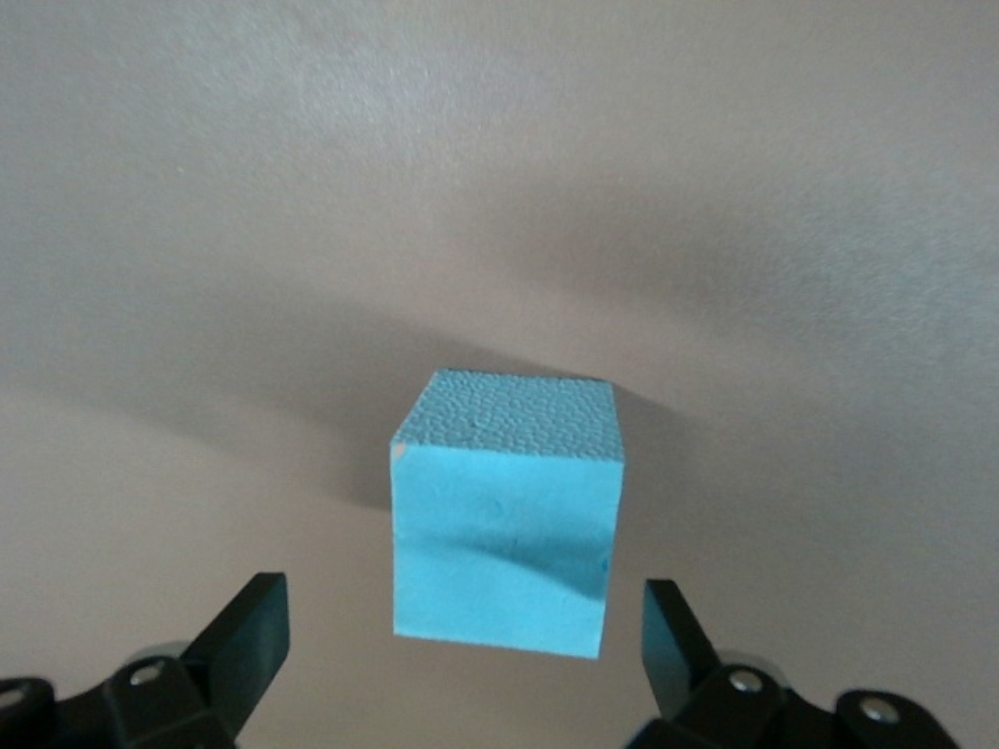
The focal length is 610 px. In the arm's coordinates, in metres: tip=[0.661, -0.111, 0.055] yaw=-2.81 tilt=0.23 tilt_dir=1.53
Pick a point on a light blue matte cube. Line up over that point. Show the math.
Light blue matte cube: pixel (508, 461)
Going straight down, the gripper lands at: (467, 606)
Error right in the picture ≈ 0.012 m
Error up in the picture ≈ 0.044 m
Picture right, in the arm's axes = (cos(yaw), sin(yaw)) = (cos(-2.81), sin(-2.81)) = (-0.946, -0.326)
Picture up, in the arm's axes = (-sin(yaw), cos(yaw)) = (0.326, -0.946)
Move = error right · picture right + error up · picture up = 0.012 · (-0.946, -0.326) + 0.044 · (0.326, -0.946) = (0.003, -0.046) m
Target = tip + move = (0.661, -0.111) + (0.003, -0.046) = (0.664, -0.157) m
Length of the move = √(0.003² + (-0.046)²) = 0.046 m
Lined up already (within 0.02 m)? 0.046 ≥ 0.02, so no
